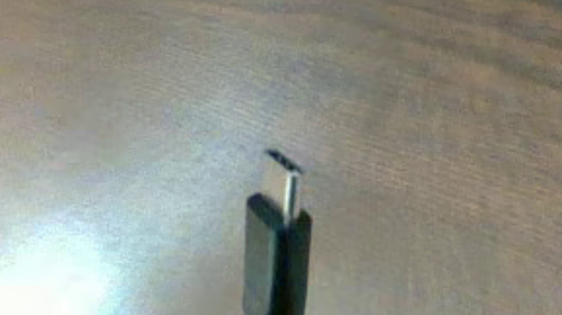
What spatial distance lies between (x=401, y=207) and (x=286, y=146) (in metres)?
0.035

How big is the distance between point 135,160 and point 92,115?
0.080 ft

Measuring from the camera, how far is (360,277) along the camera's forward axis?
0.534ft

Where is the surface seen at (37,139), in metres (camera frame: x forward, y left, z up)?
(0.243, 0.094, 0.007)

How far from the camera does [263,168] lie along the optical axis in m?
0.174

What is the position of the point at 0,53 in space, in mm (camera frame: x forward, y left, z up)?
(244, 110, 41)

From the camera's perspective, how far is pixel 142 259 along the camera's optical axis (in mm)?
219

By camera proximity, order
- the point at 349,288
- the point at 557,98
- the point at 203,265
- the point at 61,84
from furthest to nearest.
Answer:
the point at 61,84
the point at 203,265
the point at 349,288
the point at 557,98

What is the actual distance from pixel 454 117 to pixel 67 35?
139mm

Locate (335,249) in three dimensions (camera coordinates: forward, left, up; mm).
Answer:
(165, -14, -24)

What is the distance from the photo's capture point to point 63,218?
0.246 m

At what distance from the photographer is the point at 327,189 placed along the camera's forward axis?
0.162m

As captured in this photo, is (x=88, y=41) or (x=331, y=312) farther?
(x=88, y=41)

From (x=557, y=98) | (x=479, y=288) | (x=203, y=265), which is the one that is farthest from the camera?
(x=203, y=265)

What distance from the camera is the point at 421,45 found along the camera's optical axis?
0.136m

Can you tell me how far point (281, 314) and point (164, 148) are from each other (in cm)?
12.1

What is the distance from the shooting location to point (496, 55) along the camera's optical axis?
0.416 ft

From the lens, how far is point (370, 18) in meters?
0.142

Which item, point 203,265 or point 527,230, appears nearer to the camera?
point 527,230

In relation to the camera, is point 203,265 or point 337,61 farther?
point 203,265

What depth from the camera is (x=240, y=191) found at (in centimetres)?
18.1

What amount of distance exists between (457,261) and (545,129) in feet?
0.122

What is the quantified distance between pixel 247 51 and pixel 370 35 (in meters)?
0.037
